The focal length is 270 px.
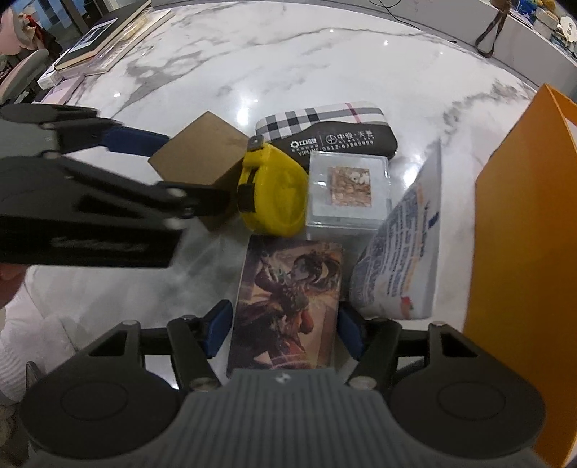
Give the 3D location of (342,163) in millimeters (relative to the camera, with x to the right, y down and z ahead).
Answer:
(33, -44, 145)

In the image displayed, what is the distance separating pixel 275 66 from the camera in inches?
9.91

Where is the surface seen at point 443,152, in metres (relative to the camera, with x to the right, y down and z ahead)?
(0.138, -0.078, 0.195)

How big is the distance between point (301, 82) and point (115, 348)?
0.874ft

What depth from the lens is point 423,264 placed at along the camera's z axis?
2.74 inches

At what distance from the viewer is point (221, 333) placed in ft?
0.37

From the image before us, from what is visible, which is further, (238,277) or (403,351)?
(238,277)

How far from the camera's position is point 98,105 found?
279mm

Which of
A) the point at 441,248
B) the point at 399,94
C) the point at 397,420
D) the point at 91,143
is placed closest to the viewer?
the point at 397,420

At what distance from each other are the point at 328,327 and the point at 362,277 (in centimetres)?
3.0

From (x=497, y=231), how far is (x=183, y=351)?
18.4 centimetres

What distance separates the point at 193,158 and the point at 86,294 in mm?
153

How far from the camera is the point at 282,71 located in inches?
9.73

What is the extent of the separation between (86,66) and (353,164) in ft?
1.65

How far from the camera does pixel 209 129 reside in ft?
0.55

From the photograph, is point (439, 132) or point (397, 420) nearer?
point (397, 420)

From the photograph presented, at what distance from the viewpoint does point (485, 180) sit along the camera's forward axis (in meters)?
0.16

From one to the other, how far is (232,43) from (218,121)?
0.22 m

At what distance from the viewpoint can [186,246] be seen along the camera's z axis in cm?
18.9

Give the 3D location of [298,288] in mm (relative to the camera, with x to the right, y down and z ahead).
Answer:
(7, 23, 135)

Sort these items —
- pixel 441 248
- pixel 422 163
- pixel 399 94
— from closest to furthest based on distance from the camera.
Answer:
pixel 441 248
pixel 422 163
pixel 399 94

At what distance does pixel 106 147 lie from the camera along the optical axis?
0.14 meters
